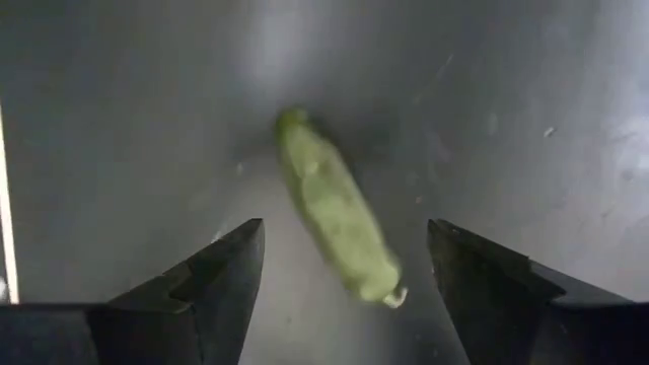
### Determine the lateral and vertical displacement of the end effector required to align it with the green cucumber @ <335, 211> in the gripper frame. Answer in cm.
0.3 centimetres to the left, 2.7 centimetres down

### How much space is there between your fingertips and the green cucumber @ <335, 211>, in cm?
7.9 centimetres

